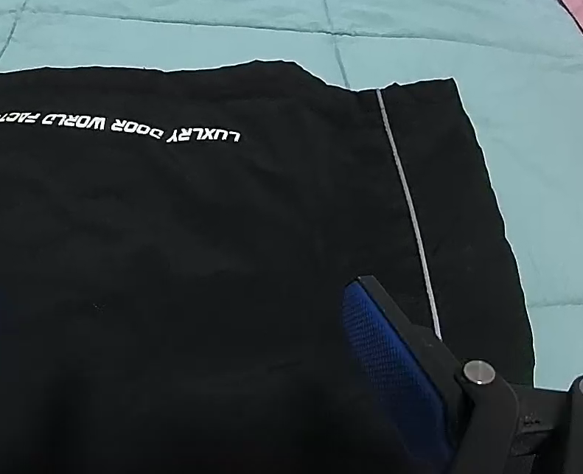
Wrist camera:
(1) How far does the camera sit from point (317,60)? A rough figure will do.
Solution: ~446 mm
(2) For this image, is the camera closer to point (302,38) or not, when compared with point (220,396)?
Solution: nope
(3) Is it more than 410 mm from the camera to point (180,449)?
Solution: nope
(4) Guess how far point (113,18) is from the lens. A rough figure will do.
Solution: ~436 mm
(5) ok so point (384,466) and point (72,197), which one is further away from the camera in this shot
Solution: point (72,197)
